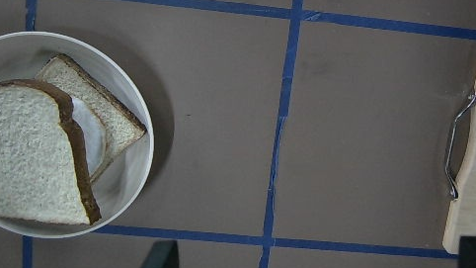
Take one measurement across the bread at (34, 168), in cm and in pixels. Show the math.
Actual size ~ 13.6 cm
Opposite edges: (16, 80), (46, 222)
Size in pixels = sqrt((46 - 16)**2 + (222 - 80)**2) = 145 px
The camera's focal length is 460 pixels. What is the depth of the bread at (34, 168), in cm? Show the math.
Depth = focal length * actual size / size in pixels = 460 * 13.6 / 145 = 43.1 cm
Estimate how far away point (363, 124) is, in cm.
46.3
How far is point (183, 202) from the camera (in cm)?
47.1
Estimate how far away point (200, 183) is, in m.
0.467
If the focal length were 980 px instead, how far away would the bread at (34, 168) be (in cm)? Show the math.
Depth = focal length * actual size / size in pixels = 980 * 13.6 / 145 = 91.9 cm
